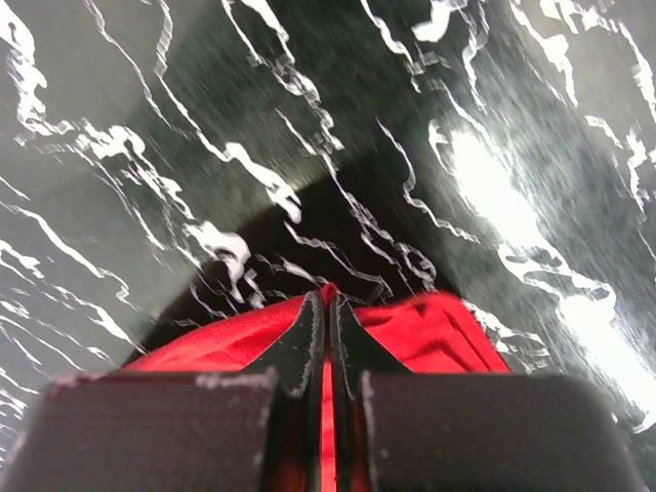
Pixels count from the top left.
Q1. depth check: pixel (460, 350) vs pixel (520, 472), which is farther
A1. Pixel (460, 350).

